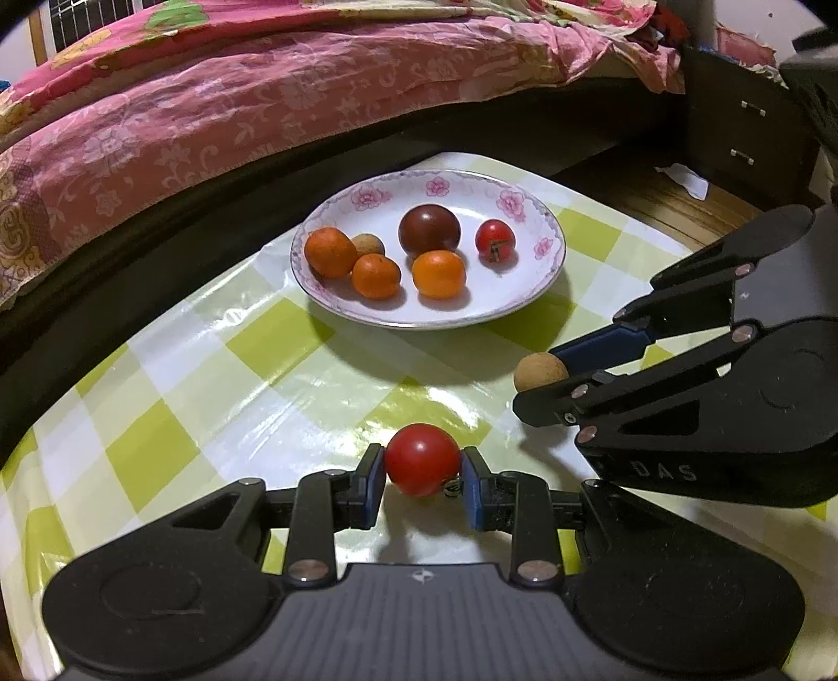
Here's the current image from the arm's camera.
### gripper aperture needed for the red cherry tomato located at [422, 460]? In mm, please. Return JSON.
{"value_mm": 28}

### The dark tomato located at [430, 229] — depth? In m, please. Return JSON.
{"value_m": 0.241}

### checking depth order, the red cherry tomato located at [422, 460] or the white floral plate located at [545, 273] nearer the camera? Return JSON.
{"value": "red cherry tomato"}

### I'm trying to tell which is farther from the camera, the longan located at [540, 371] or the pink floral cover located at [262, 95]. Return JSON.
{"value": "pink floral cover"}

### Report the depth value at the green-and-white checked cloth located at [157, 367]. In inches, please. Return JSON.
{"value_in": 8.7}

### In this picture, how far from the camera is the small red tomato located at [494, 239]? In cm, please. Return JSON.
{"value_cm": 24.7}

